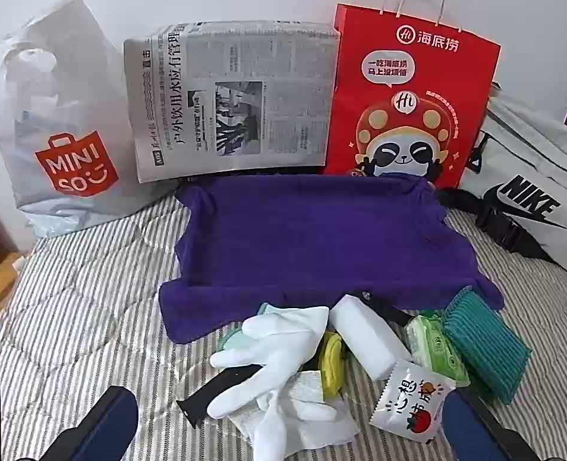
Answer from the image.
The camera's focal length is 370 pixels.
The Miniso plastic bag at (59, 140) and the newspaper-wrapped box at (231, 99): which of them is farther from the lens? the newspaper-wrapped box
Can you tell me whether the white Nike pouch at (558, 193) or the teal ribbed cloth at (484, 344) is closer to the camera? the teal ribbed cloth
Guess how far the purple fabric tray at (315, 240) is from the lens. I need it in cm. approximately 46.0 centimetres
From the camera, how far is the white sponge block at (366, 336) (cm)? approximately 30.8 centimetres
